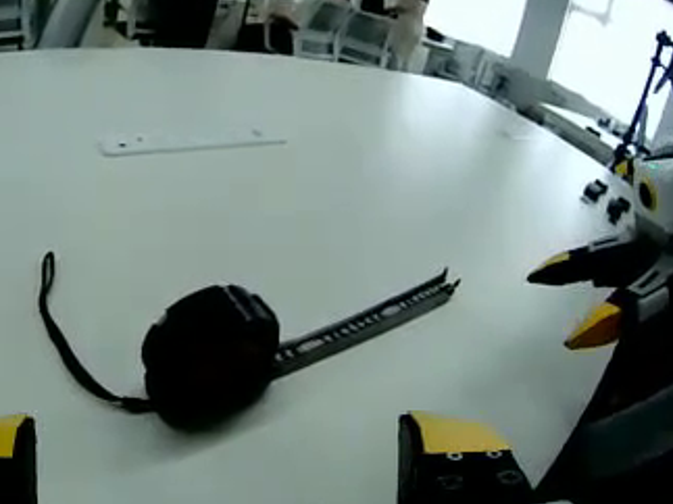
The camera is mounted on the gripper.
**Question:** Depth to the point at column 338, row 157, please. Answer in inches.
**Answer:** 27.6 inches

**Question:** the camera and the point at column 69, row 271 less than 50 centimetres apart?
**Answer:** yes

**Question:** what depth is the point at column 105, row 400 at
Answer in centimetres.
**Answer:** 25.1 centimetres

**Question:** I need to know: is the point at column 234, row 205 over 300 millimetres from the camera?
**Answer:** yes

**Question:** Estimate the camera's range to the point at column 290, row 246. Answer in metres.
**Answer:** 0.461 metres

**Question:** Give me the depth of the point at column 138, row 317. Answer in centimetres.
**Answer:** 31.8 centimetres

